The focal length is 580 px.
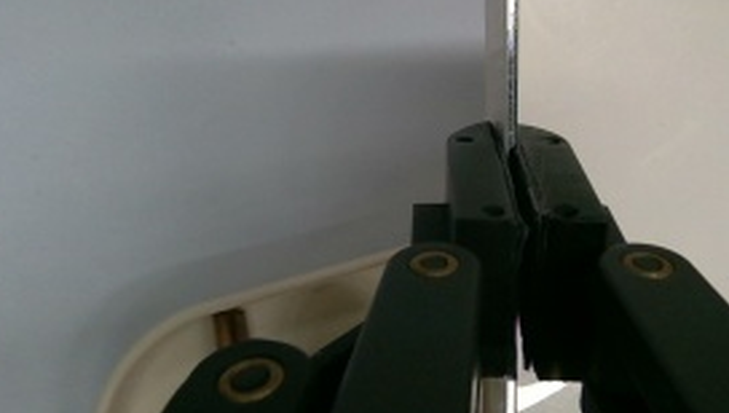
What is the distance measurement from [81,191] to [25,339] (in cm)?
4.1

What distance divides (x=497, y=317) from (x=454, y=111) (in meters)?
0.14

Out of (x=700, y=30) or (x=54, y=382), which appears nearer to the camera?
(x=700, y=30)

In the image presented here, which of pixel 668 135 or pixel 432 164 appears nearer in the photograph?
pixel 668 135

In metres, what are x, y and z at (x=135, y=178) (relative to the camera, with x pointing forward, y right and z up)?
(0.174, -0.064, 0.008)

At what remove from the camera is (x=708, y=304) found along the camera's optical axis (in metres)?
0.06

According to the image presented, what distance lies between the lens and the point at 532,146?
103 mm

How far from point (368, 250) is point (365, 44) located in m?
0.07

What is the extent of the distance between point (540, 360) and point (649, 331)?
0.03 m

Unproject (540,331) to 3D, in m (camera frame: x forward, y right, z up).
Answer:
(0.084, 0.026, -0.018)

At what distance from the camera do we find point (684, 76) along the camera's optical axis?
0.497 ft

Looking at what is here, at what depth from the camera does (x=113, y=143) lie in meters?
0.17

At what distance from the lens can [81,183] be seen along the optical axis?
17.0 cm

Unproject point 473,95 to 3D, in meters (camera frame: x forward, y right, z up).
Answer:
(0.210, 0.040, 0.041)

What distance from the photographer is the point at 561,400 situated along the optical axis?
5.87 inches

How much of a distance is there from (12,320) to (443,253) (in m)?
0.14

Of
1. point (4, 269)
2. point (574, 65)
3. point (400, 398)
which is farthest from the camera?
point (4, 269)

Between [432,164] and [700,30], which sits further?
[432,164]

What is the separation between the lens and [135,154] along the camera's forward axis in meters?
0.17

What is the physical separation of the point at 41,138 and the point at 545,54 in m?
0.13

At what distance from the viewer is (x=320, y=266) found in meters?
0.19

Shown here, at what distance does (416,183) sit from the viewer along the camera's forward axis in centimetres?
20.5

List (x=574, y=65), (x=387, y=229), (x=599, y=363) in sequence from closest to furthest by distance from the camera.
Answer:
1. (x=599, y=363)
2. (x=574, y=65)
3. (x=387, y=229)
